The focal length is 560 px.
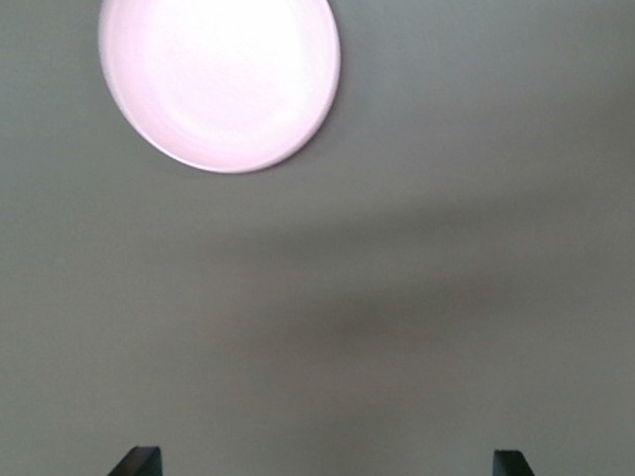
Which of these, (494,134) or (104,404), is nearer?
(494,134)

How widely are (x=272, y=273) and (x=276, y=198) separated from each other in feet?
0.243

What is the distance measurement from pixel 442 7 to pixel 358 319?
295 mm

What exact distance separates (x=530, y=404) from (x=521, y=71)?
1.080 ft

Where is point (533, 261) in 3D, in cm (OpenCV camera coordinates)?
(20.6, 2.3, 51.8)

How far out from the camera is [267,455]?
1.977ft

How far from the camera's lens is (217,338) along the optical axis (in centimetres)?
57.2

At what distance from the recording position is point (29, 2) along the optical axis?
19.88 inches

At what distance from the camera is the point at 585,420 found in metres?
0.554

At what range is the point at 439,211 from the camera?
1.689 feet

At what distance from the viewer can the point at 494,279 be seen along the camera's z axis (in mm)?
526

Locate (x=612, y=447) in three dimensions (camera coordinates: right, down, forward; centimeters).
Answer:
(31.1, 22.2, 55.8)

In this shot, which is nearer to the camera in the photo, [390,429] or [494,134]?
[494,134]

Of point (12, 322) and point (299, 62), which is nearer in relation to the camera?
point (299, 62)

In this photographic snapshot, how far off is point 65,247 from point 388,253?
314mm

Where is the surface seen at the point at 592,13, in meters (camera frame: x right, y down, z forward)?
(0.233, -0.191, 0.457)

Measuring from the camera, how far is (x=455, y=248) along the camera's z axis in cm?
52.3

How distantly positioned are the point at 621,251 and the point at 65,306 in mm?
547

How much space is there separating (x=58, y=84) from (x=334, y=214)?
0.272 meters

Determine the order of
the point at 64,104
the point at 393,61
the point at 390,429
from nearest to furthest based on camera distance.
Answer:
the point at 393,61 → the point at 64,104 → the point at 390,429

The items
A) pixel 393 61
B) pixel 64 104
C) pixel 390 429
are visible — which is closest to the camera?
pixel 393 61

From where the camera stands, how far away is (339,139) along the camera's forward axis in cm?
50.8

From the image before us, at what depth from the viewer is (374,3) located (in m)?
0.474
